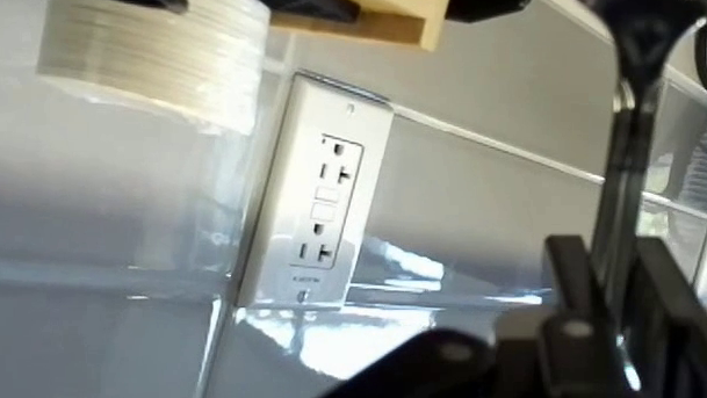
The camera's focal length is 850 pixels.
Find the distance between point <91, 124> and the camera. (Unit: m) 0.345 m.
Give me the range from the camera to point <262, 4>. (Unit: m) 0.268 m.
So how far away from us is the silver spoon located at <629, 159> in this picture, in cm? 14.9 cm.
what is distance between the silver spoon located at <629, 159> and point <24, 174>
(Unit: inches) 9.9 in.
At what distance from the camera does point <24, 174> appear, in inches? 13.2 in.
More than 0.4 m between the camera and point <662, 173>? Yep.
